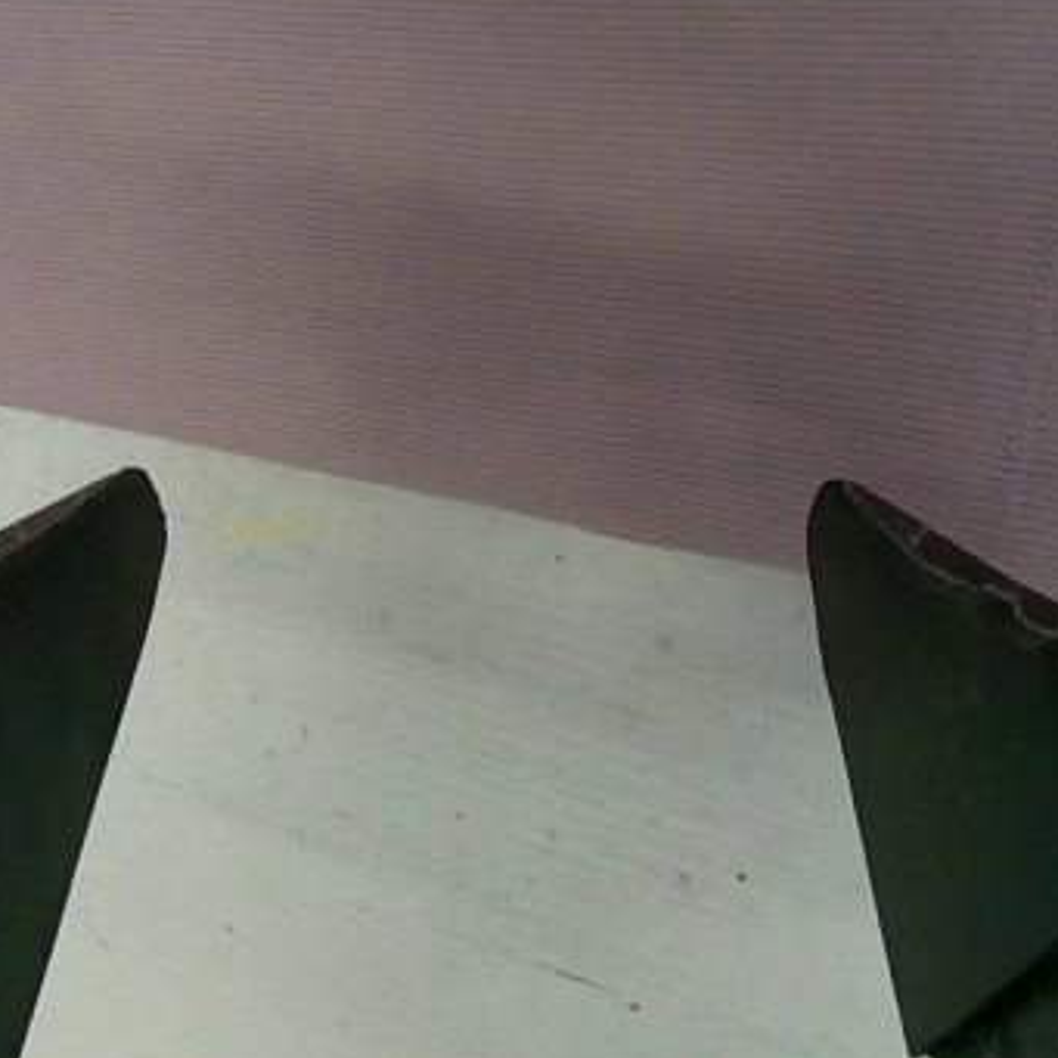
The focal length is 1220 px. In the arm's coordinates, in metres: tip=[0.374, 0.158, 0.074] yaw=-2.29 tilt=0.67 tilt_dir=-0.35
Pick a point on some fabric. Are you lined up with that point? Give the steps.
Fabric: at (637, 76)
Where the gripper would land, going straight down: (592, 386)
Gap right in the picture ≈ 0.007 m
Gap up in the picture ≈ 0.050 m
Picture right, in the arm's axes = (cos(yaw), sin(yaw)) = (cos(-2.29), sin(-2.29)) = (-0.659, -0.752)
Picture up, in the arm's axes = (-sin(yaw), cos(yaw)) = (0.752, -0.659)
Move = gap right · picture right + gap up · picture up = 0.007 · (-0.659, -0.752) + 0.050 · (0.752, -0.659) = (0.033, -0.038) m
Goal = tip + move = (0.374, 0.158) + (0.033, -0.038) = (0.407, 0.120) m
Distance to move = √(0.033² + (-0.038)²) = 0.050 m
Lined up (within 0.02 m)? 0.050 ≥ 0.02, so no
